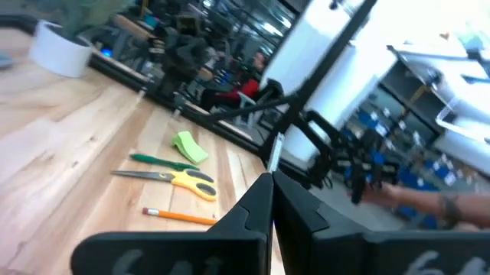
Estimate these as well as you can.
(1) Turn the image a quarter turn anticlockwise: which of the green pen @ column 179, row 166 or the orange pencil @ column 148, row 211 is then nearer the left-hand edge?
Solution: the green pen
(2) To back off from the green pen @ column 179, row 166, should the gripper head left or right in the camera's view?
Solution: right
